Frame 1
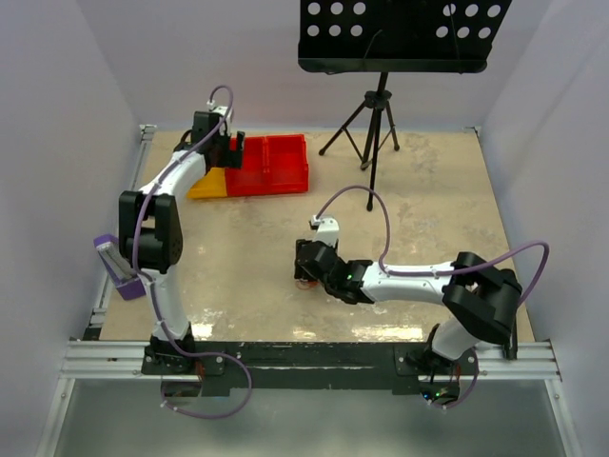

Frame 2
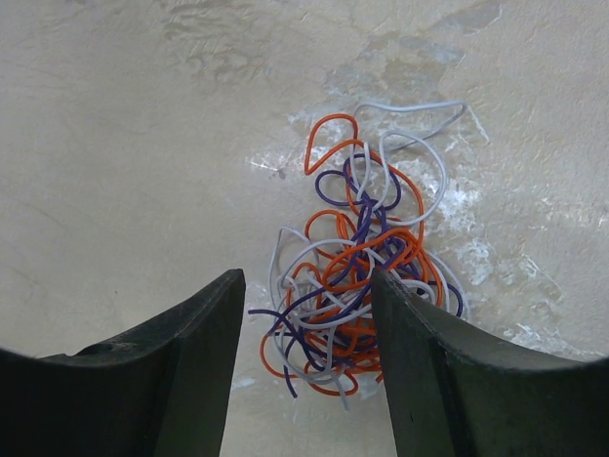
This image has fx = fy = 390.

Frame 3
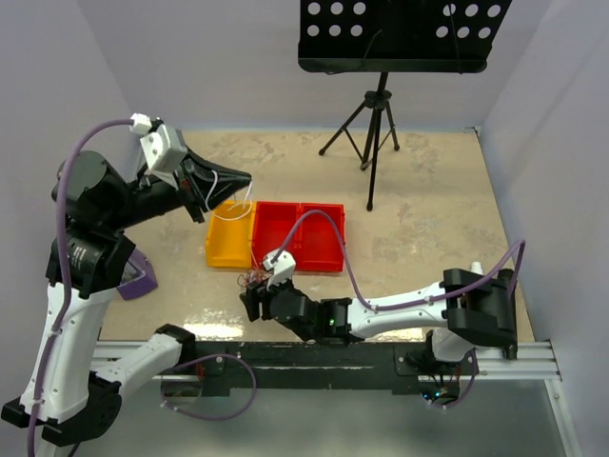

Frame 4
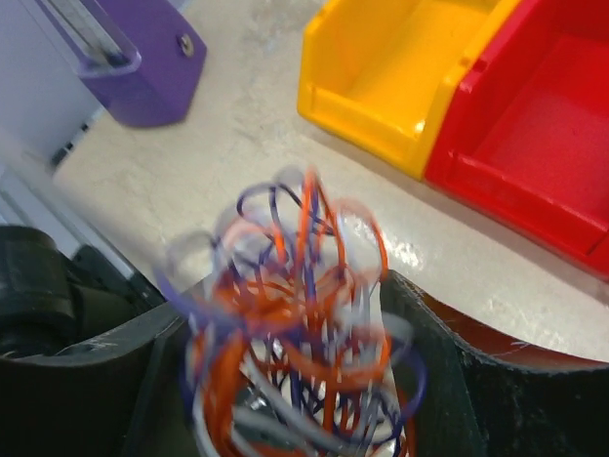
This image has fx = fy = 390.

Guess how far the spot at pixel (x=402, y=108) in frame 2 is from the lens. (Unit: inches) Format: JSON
{"answer_in": 7.6}
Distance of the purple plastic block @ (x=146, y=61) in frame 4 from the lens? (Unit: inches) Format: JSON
{"answer_in": 13.9}
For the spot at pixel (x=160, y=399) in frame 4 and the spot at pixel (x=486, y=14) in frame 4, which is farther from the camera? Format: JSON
{"answer": "spot at pixel (x=486, y=14) in frame 4"}
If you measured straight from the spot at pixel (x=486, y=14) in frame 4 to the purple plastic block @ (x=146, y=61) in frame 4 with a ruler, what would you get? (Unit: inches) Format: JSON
{"answer_in": 11.8}
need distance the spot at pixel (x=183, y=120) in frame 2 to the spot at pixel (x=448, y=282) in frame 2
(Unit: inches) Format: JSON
{"answer_in": 6.8}
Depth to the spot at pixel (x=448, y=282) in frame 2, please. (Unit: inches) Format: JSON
{"answer_in": 7.3}
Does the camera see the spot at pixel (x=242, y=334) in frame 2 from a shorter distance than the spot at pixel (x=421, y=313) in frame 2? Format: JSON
{"answer": false}
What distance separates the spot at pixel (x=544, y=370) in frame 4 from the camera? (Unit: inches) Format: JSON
{"answer_in": 1.8}
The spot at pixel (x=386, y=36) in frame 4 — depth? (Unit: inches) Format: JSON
{"answer_in": 13.1}
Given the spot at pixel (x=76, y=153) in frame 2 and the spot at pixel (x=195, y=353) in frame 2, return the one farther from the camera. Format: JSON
{"answer": "spot at pixel (x=76, y=153) in frame 2"}
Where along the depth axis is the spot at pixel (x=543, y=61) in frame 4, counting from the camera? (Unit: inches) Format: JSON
{"answer_in": 11.2}
